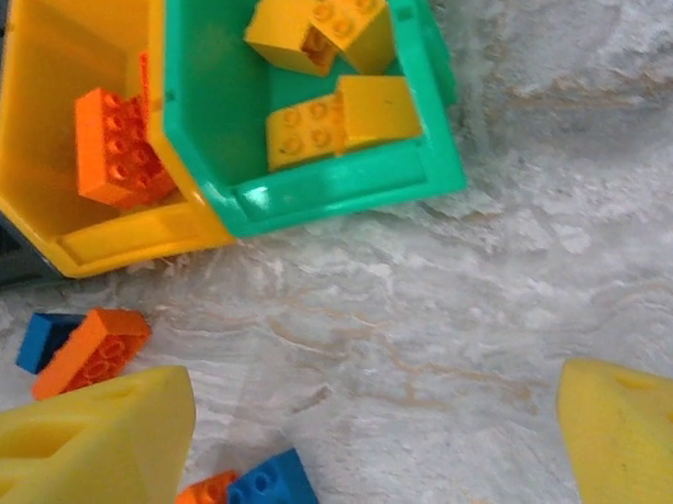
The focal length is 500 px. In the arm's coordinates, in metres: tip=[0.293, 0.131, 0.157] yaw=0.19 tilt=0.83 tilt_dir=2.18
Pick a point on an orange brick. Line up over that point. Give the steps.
Orange brick: at (108, 337)
Where the gripper would land: (509, 365)
Error right in the image ≈ -0.217 m
Error up in the image ≈ 0.016 m
Image right, in the arm's axes = (cos(yaw), sin(yaw)) = (cos(0.19), sin(0.19)) = (0.982, 0.189)
Image up, in the arm's axes = (-sin(yaw), cos(yaw)) = (-0.189, 0.982)
Move = error right × image right + error up × image up = -0.217 × (0.982, 0.189) + 0.016 × (-0.189, 0.982) = (-0.216, -0.025) m
Goal = tip + move = (0.293, 0.131) + (-0.216, -0.025) = (0.077, 0.106) m
Distance to move = √((-0.216)² + (-0.025)²) = 0.217 m
Lined up to begin with (within 0.02 m)? 0.217 ≥ 0.02, so no
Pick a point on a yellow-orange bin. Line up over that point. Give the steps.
Yellow-orange bin: at (86, 13)
Where the gripper would land: (509, 365)
Error right in the image ≈ -0.237 m
Error up in the image ≈ 0.220 m
Image right, in the arm's axes = (cos(yaw), sin(yaw)) = (cos(0.19), sin(0.19)) = (0.982, 0.189)
Image up, in the arm's axes = (-sin(yaw), cos(yaw)) = (-0.189, 0.982)
Move = error right × image right + error up × image up = -0.237 × (0.982, 0.189) + 0.220 × (-0.189, 0.982) = (-0.274, 0.171) m
Goal = tip + move = (0.293, 0.131) + (-0.274, 0.171) = (0.019, 0.302) m
Distance to move = √((-0.274)² + 0.171²) = 0.323 m
Lined up to begin with (within 0.02 m)? 0.323 ≥ 0.02, so no
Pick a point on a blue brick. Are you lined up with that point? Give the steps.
Blue brick: at (50, 331)
Where the gripper would land: (509, 365)
Error right in the image ≈ -0.260 m
Error up in the image ≈ 0.021 m
Image right, in the arm's axes = (cos(yaw), sin(yaw)) = (cos(0.19), sin(0.19)) = (0.982, 0.189)
Image up, in the arm's axes = (-sin(yaw), cos(yaw)) = (-0.189, 0.982)
Move = error right × image right + error up × image up = -0.260 × (0.982, 0.189) + 0.021 × (-0.189, 0.982) = (-0.259, -0.029) m
Goal = tip + move = (0.293, 0.131) + (-0.259, -0.029) = (0.034, 0.102) m
Distance to move = √((-0.259)² + (-0.029)²) = 0.261 m
Lined up (within 0.02 m)? 0.261 ≥ 0.02, so no
